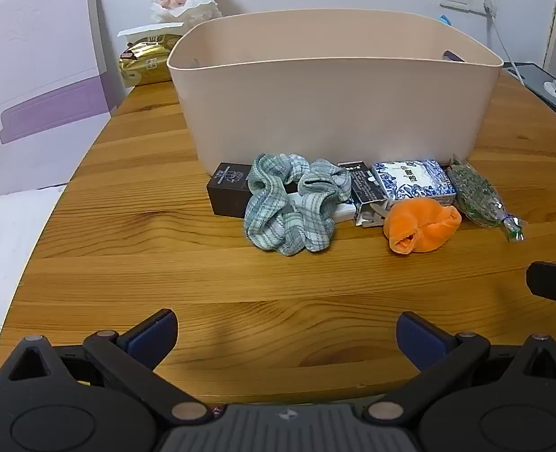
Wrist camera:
> Given the spot at pixel x=502, y=341 and the spot at pixel x=343, y=243, return the one closer to the camera.
Closer: the spot at pixel x=502, y=341
> So how far away from us is the spot at pixel x=122, y=58 in this picture in metres?
0.501 m from the camera.
> Do you see a beige plastic bin anywhere?
yes
> Is there a soft plaid scrunchie in this image?
yes
